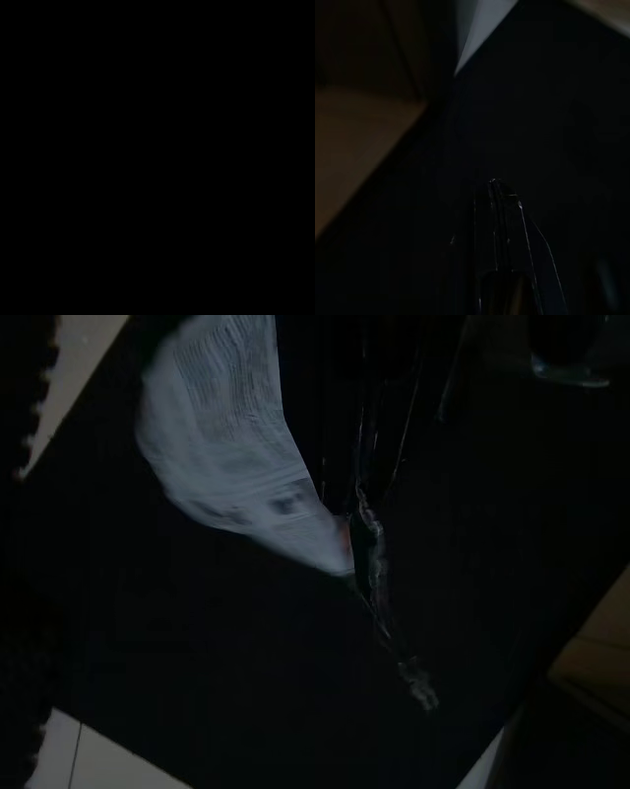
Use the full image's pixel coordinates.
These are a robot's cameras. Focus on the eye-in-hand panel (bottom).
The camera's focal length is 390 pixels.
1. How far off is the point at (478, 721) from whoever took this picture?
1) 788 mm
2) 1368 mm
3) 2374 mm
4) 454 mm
1
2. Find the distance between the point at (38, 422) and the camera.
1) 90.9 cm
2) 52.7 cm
2
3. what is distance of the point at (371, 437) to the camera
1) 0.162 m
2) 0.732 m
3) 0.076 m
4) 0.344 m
3
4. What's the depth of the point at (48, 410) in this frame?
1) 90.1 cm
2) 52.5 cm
2
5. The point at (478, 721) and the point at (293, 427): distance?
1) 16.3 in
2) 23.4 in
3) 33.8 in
3
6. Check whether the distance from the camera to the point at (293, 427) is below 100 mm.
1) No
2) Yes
2
